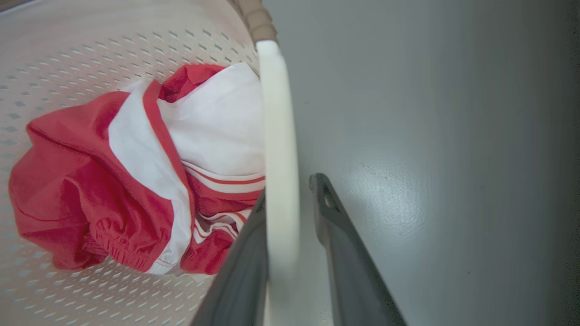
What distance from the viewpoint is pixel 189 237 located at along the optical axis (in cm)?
19.1

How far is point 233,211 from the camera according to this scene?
18.7 cm

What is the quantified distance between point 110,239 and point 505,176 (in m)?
0.340

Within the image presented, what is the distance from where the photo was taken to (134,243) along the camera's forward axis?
179 mm

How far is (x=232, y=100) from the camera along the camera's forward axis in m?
0.175

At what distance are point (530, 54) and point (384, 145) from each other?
12.8cm

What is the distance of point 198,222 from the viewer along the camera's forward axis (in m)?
0.195

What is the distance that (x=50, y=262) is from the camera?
0.202 metres

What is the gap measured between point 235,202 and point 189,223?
44mm

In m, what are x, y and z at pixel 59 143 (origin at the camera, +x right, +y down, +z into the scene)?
(-0.199, -0.015, 0.182)

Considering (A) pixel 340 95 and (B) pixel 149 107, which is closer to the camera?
(B) pixel 149 107

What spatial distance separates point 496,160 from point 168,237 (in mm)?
302

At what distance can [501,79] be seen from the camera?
0.627 ft

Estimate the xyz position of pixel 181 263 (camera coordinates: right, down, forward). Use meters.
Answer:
(-0.099, 0.093, 0.200)

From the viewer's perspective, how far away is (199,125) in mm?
178

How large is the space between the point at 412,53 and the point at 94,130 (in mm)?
280

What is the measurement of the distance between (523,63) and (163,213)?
322 millimetres

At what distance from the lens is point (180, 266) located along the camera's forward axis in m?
0.201

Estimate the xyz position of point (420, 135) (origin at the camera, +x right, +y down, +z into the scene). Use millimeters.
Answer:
(124, -25, 212)
